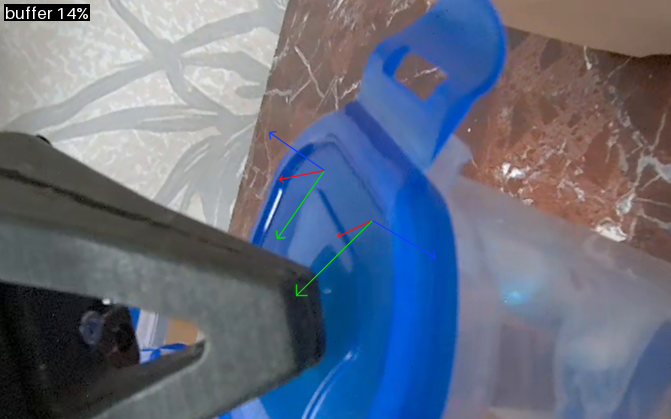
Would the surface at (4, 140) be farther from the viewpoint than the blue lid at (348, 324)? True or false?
true
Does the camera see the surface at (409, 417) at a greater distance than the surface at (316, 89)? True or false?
false
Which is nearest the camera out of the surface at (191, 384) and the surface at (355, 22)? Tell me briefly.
The surface at (191, 384) is closest.
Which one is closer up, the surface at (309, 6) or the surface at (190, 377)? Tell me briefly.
I'd say the surface at (190, 377).
